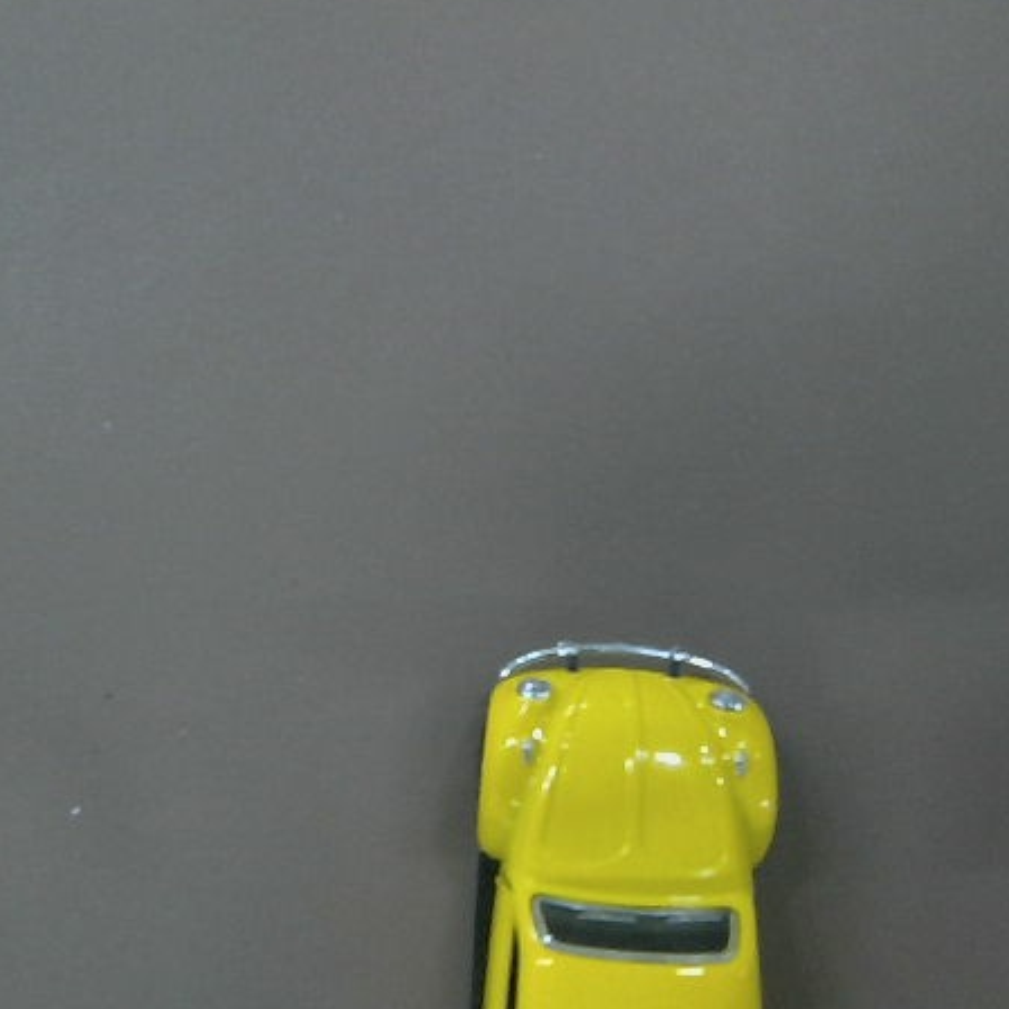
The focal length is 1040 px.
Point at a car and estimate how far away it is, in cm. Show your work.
Position in the image: (630, 758)
Opposite edges: (483, 850), (761, 859)
Size in the image = √((761 - 483)² + (859 - 850)²) = 278 px
Physical size ≈ 4.5 cm
Depth = focal length · physical size / size in the image = 1040 · 4.5 / 278 = 16.8 cm
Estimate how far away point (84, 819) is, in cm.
19.3
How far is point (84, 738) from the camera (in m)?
0.20
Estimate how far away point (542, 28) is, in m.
0.21
